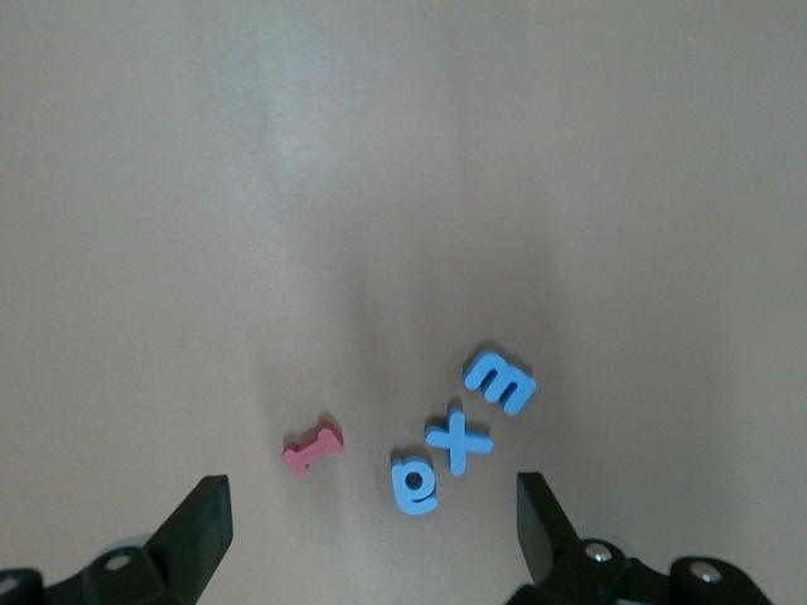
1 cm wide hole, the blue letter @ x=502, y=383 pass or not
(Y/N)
N
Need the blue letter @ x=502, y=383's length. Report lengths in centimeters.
~3.8 cm
